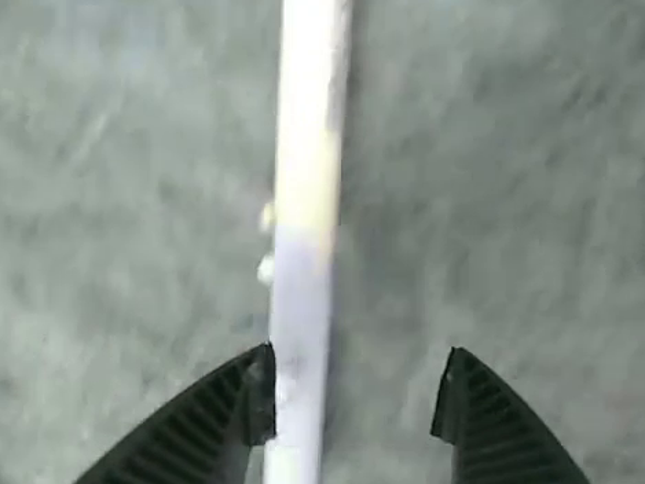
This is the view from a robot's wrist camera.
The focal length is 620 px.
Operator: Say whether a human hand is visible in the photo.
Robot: No, there is no human hand in view.
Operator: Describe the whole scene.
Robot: A long, narrow, pale strip runs from the top to the bottom of the view over a mottled grey surface, shading from white through pale yellow to light lavender. Two tiny pale bumps sit along its left edge. Two dark, ridged gripper fingers reach in from the bottom, the left one touching or overlapping the strip in view.
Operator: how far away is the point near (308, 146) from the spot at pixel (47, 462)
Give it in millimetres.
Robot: 96 mm.
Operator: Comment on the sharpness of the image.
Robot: Blurry and low in detail.
